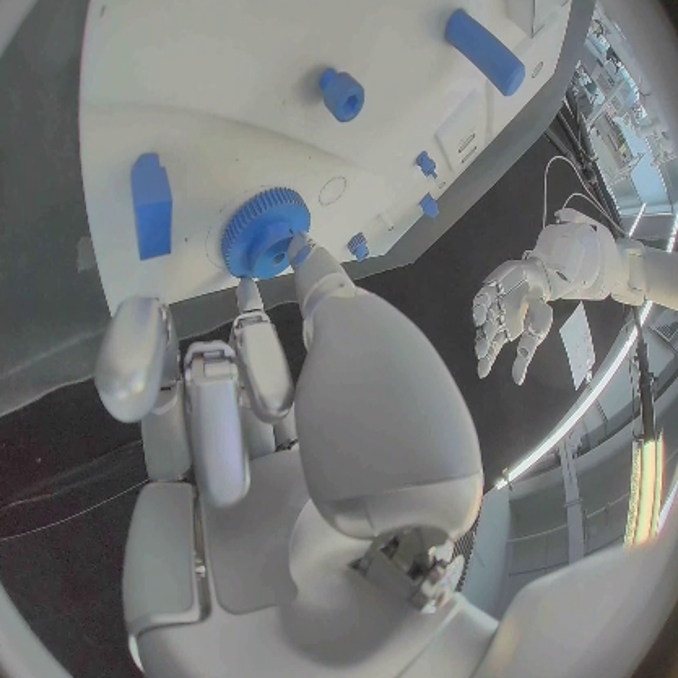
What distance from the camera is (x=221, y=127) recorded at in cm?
6.1

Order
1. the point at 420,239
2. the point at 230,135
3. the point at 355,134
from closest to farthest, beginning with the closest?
1. the point at 230,135
2. the point at 355,134
3. the point at 420,239

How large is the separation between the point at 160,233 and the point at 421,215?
14.89 inches

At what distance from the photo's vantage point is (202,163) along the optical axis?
68mm

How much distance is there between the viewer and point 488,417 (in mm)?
928

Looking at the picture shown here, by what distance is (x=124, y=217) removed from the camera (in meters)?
0.055

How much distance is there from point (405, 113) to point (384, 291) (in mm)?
972

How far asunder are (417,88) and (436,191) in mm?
218

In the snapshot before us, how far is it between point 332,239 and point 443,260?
0.930 metres

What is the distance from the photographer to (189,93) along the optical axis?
0.116 feet

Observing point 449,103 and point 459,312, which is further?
point 459,312

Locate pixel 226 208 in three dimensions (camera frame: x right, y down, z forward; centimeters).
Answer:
(-5.9, -5.6, 9.8)

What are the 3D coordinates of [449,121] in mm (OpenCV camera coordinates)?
(101, -146, 140)

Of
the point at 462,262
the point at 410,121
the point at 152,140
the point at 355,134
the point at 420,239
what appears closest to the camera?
the point at 152,140

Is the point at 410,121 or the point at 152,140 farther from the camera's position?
the point at 410,121

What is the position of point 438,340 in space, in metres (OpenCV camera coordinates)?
(0.475, 0.011, 0.998)

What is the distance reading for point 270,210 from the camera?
10.6 cm

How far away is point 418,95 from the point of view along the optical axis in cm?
9.7

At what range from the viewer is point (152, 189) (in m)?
0.045

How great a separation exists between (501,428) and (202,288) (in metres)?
1.256

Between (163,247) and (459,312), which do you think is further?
(459,312)

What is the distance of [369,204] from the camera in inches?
7.71
